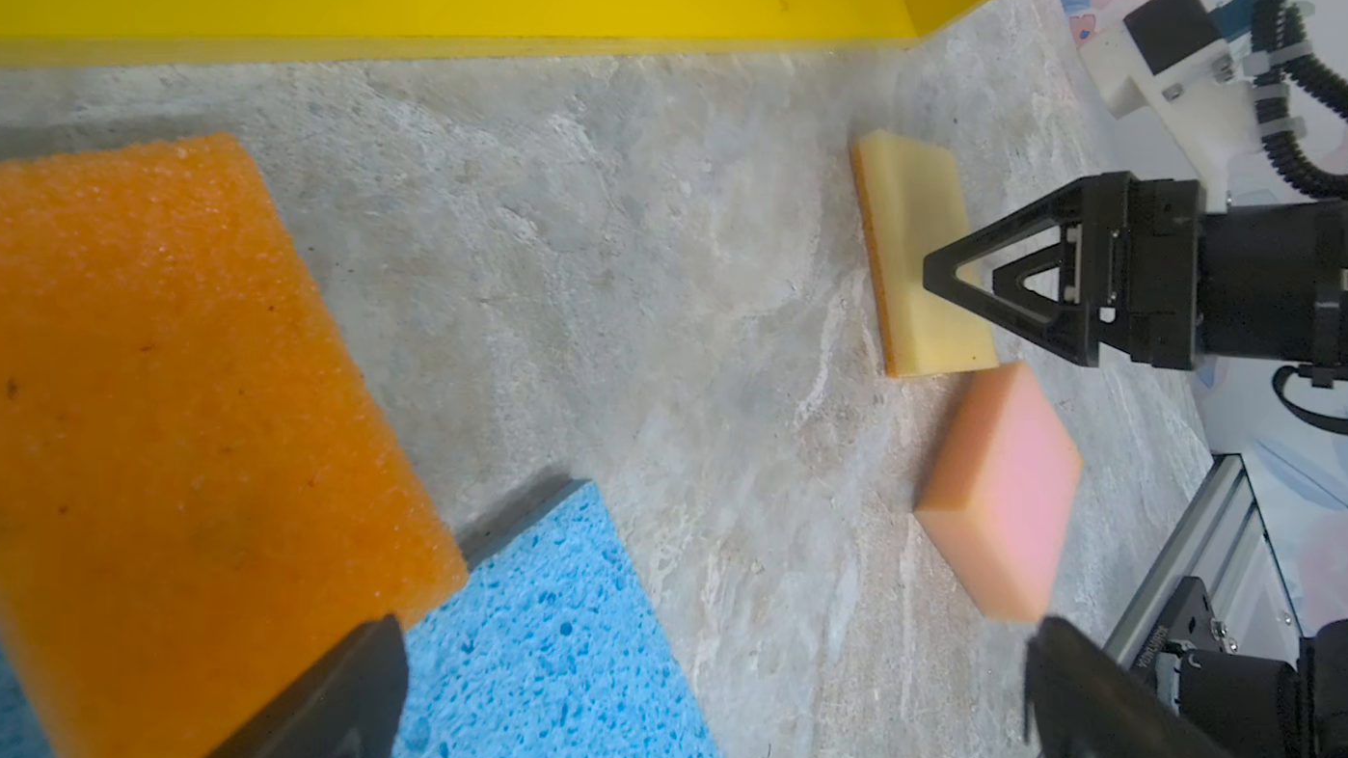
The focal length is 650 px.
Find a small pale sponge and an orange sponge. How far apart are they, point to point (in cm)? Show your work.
Small pale sponge: at (1009, 470), depth ≈ 31.2 cm
Orange sponge: at (83, 321), depth ≈ 12.4 cm
Offset in the image plane ≈ 27.5 cm
Depth offset = 31.2 - 12.4 = 18.8 cm
Distance = √(offset in the image plane² + depth offset²) = √(27.5² + 18.8²) = 33.3 cm
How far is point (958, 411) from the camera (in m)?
0.341
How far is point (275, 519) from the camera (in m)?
0.134
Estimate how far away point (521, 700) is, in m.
0.170
